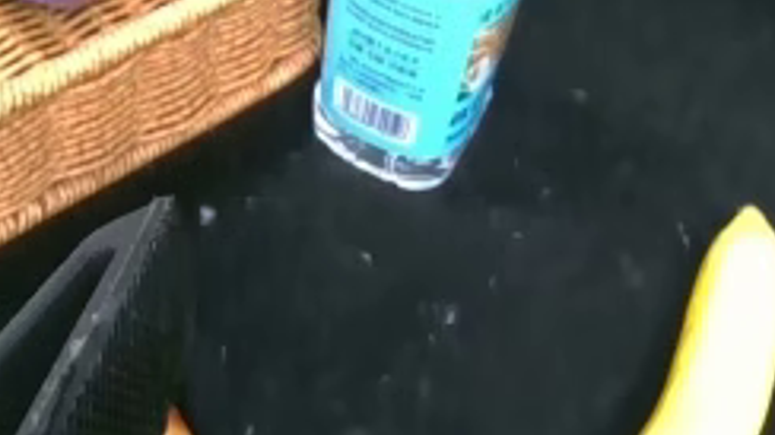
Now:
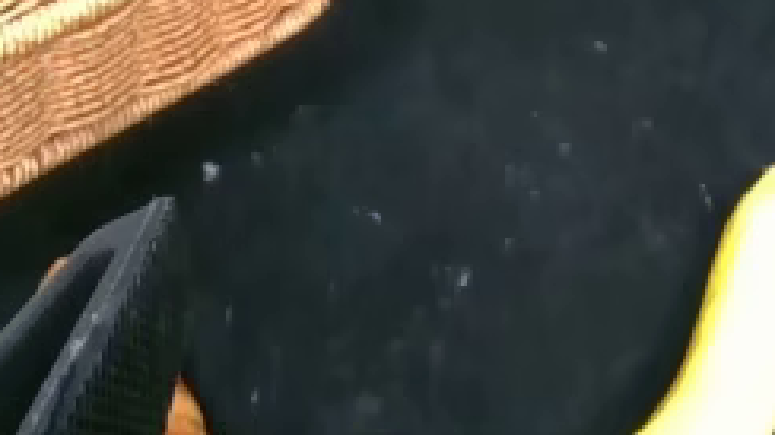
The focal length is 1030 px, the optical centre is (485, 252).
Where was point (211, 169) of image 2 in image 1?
[207, 213]
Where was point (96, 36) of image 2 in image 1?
[99, 88]
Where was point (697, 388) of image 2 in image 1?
[676, 418]
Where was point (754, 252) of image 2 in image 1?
[730, 285]
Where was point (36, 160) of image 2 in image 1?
[40, 205]
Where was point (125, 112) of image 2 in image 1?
[125, 159]
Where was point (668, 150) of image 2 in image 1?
[646, 192]
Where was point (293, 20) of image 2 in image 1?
[286, 70]
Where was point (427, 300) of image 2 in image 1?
[415, 337]
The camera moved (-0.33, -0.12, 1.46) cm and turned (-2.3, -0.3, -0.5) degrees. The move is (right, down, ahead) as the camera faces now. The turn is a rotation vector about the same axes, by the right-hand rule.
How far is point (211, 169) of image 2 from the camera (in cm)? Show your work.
Same point in image 1: (207, 213)
Lens distortion: small
With the camera's turn undone = (207, 213) rotated by (2.3, 0.3, 0.5) degrees = (213, 169)
Disparity in x = 213 - 211 = 2 px, too small to triangulate
Depth ≈ 34.4 cm
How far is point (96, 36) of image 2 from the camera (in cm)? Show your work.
Same point in image 1: (99, 88)
Lens distortion: small
With the camera's turn undone = (99, 88) rotated by (2.3, 0.3, 0.5) degrees = (104, 42)
Disparity in x = 104 - 96 = 8 px, too small to triangulate
Depth ≈ 29.9 cm
